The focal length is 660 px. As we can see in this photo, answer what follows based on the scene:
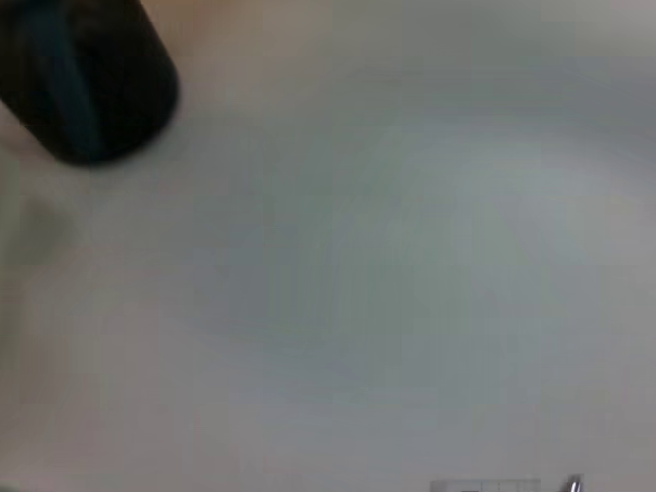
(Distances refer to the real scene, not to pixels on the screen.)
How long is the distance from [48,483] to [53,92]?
0.162 m

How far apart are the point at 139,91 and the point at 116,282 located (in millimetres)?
89

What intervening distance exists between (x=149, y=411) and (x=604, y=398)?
180 millimetres

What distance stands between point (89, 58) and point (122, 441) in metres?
0.158

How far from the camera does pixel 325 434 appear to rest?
0.856ft

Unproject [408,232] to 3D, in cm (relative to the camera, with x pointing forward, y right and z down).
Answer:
(28.6, 3.5, -0.6)

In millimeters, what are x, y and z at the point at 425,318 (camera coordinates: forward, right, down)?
(272, 40, 30)

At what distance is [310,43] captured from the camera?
0.329 meters

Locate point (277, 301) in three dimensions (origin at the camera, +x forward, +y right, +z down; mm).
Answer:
(284, -22, 24)

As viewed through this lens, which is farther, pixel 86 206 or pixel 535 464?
pixel 86 206

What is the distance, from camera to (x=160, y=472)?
0.264 m

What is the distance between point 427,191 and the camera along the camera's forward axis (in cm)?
29.2

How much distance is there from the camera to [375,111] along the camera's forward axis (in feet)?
1.018

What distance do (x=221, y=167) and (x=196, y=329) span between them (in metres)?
0.078

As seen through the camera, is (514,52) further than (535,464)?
Yes

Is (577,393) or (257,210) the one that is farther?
(257,210)

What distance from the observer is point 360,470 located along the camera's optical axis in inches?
10.01

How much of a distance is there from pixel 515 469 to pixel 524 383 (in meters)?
0.032

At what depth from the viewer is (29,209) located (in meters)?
0.318

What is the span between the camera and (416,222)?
288mm

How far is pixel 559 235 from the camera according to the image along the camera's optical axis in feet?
0.906
